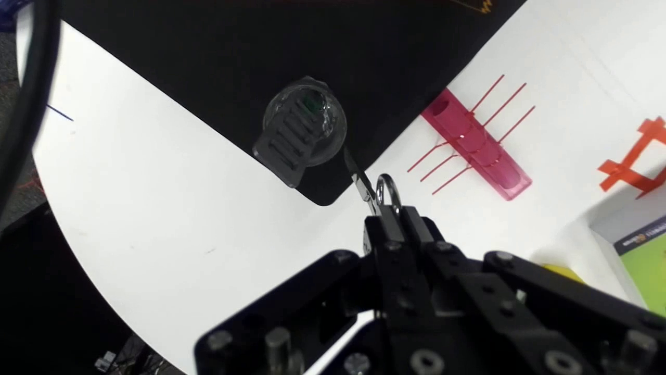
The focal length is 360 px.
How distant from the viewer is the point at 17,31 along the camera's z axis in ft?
1.341

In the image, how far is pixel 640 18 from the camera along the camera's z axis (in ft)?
1.378

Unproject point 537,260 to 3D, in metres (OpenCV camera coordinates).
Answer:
(0.335, 0.117, 0.569)

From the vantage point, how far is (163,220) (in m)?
0.517

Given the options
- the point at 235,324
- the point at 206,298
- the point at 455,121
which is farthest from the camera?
the point at 206,298

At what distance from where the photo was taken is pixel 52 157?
47.2 centimetres

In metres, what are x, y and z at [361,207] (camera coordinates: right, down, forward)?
(0.050, 0.030, 0.517)

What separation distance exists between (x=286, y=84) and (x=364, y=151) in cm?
13.4

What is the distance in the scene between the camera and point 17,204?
1399 mm

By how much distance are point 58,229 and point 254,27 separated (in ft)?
4.444

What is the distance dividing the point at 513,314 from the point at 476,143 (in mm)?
408

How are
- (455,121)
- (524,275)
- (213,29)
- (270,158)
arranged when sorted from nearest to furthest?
1. (524,275)
2. (270,158)
3. (213,29)
4. (455,121)

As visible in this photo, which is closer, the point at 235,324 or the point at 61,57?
the point at 235,324

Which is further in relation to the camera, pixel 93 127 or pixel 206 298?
pixel 206 298

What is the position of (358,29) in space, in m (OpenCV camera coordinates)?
(0.036, -0.183, 0.414)

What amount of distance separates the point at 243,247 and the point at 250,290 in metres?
0.083

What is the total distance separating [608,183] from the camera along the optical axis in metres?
0.515

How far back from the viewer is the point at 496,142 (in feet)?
1.562

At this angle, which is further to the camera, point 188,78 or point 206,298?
point 206,298

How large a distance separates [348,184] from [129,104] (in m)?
0.299

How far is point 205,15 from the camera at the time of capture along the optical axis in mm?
403

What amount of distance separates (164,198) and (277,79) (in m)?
0.234

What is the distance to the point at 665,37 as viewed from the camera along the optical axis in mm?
430
